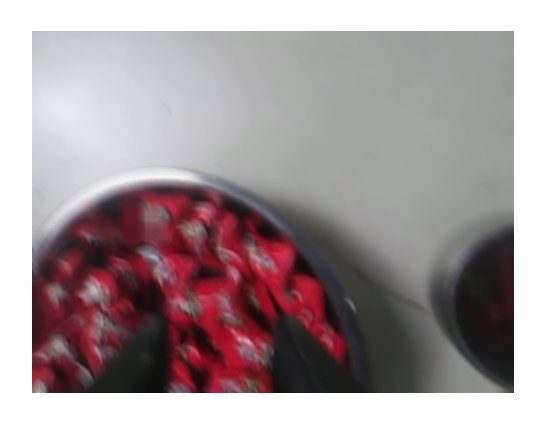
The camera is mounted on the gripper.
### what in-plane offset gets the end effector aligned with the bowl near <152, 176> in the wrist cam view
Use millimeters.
left 39 millimetres / up 9 millimetres

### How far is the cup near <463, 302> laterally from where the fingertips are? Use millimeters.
right 91 millimetres

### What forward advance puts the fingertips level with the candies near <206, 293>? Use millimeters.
130 millimetres

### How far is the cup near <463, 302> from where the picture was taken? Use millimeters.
169 millimetres

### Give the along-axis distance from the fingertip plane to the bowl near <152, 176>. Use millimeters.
154 millimetres

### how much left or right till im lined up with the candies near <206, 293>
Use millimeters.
left 8 millimetres

